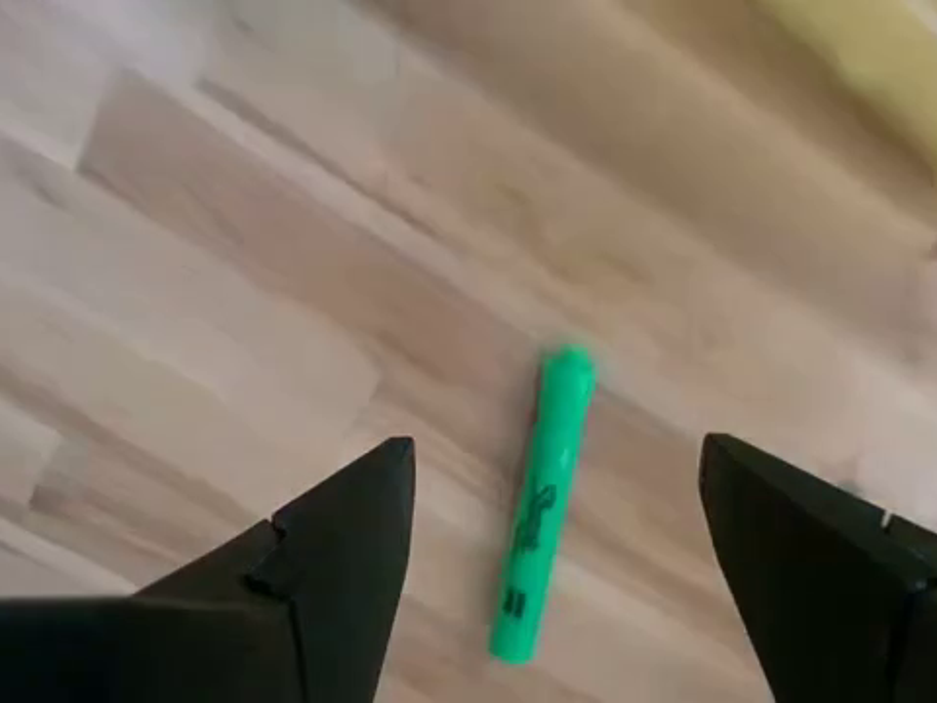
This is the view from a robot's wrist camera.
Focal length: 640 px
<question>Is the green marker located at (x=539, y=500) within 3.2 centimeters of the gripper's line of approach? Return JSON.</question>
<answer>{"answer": false}</answer>
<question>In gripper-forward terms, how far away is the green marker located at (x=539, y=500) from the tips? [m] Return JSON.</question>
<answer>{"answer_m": 0.099}</answer>
